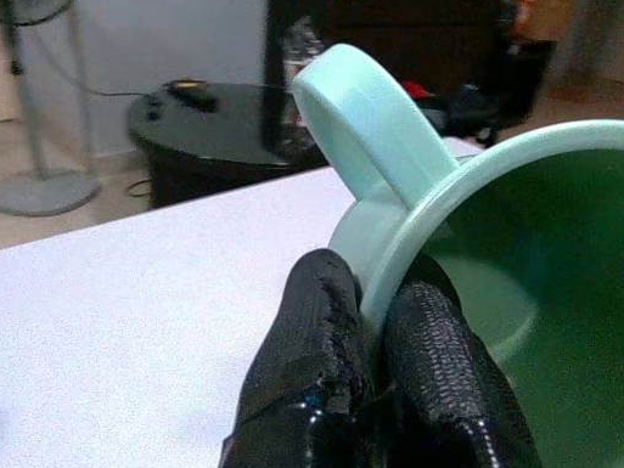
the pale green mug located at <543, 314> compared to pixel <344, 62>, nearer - pixel <344, 62>
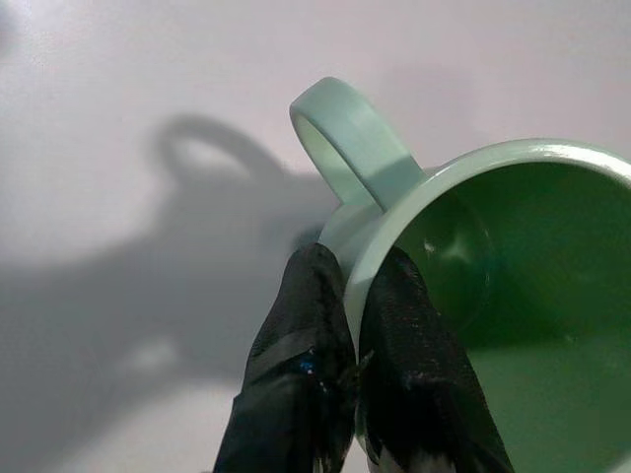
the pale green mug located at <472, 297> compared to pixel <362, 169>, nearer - pixel <362, 169>
